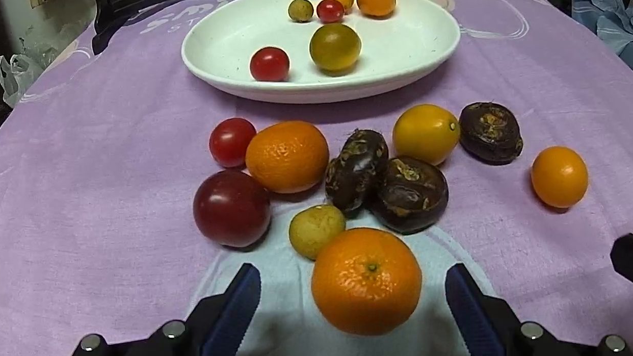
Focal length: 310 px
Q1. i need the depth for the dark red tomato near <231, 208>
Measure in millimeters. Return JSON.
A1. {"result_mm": 136}

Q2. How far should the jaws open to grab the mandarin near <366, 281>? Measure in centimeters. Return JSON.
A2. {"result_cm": 4.3}

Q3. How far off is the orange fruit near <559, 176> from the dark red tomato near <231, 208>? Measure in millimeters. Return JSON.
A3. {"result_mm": 176}

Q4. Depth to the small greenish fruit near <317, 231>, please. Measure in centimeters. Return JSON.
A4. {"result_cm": 13.9}

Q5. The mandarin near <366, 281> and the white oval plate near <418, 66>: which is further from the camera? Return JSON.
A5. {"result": "white oval plate"}

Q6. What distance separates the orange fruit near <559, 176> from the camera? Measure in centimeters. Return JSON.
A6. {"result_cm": 15.2}

